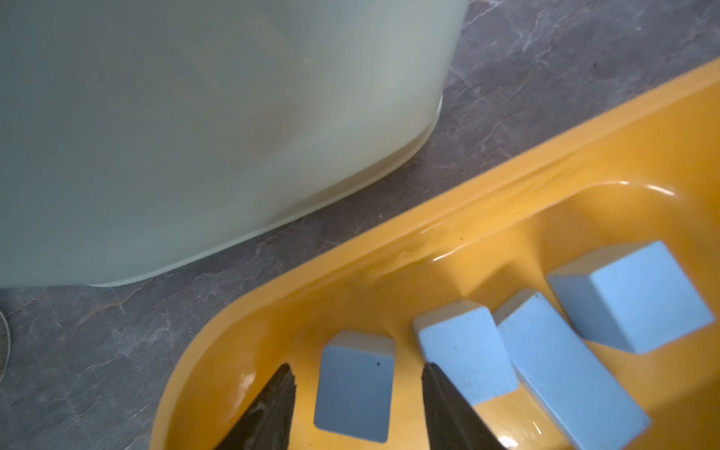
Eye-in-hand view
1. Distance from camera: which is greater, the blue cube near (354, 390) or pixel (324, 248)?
I think pixel (324, 248).
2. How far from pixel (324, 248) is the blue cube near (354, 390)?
Around 0.067 metres, point to point.
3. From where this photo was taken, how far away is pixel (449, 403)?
Pixel (449, 403) sits about 0.071 metres away.
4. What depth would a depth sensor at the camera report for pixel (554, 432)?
Around 0.114 metres.
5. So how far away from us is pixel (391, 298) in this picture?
Somewhere near 0.129 metres.
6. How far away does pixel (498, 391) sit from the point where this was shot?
0.093 metres, roughly.
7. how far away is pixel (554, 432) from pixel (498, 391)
About 0.054 metres.
